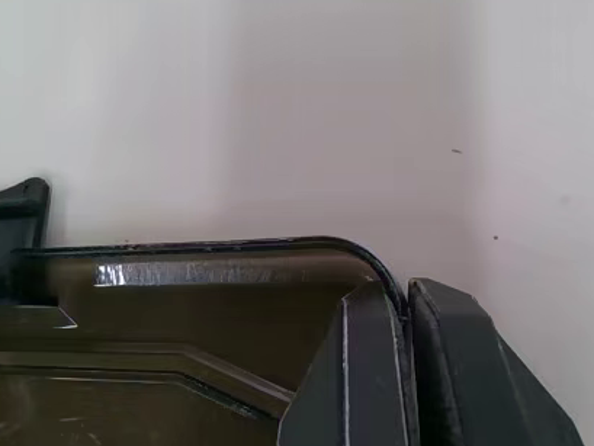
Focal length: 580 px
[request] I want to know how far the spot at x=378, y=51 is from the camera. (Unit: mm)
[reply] It's roughly 114 mm from the lens.
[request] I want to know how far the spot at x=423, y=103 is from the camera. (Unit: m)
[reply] 0.110 m, roughly.
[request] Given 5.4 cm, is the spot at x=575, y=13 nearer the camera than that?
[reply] no
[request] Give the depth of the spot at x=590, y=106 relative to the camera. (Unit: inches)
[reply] Roughly 4.0 in.
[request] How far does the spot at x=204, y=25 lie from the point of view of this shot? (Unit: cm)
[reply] That's 12.7 cm.
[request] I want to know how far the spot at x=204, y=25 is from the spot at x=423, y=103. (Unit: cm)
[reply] My estimate is 5.2 cm.
